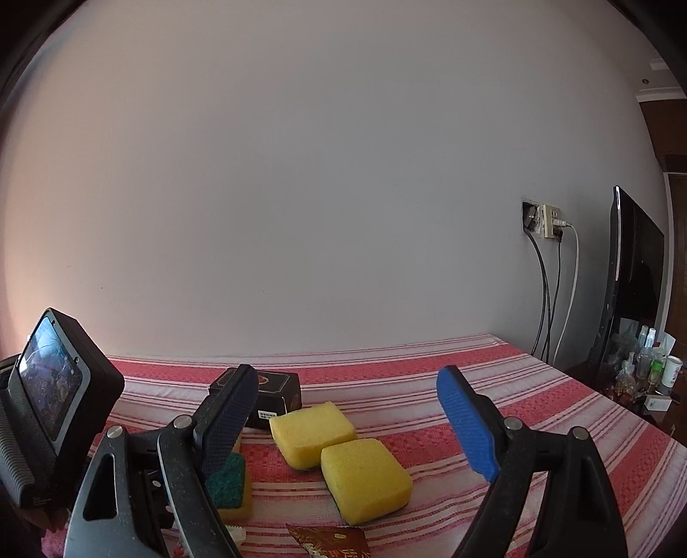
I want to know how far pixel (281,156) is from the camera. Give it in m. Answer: 0.371 meters
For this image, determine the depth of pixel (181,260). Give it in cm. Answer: 36.9 centimeters
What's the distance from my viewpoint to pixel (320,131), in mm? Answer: 375 millimeters
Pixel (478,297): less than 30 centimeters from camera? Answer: no
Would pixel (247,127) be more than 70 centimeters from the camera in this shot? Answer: no
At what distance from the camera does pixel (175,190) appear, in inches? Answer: 13.5 inches
